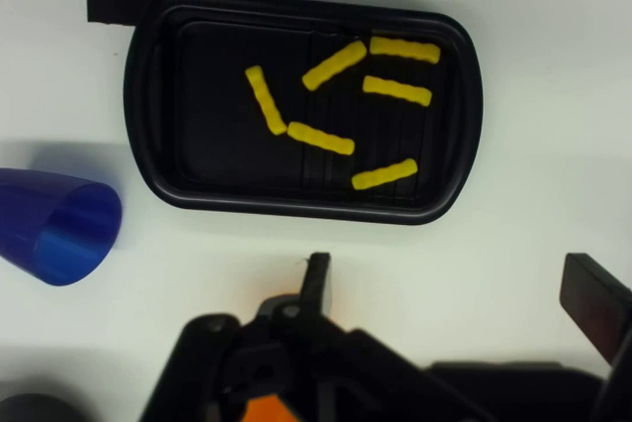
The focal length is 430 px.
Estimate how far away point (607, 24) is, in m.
0.34
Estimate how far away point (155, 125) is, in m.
0.32
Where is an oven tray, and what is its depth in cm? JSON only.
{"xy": [219, 157], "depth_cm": 34.6}
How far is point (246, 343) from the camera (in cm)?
11.0
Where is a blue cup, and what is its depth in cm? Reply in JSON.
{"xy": [44, 222], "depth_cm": 27.2}
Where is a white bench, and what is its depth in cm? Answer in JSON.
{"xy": [541, 146], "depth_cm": 35.6}
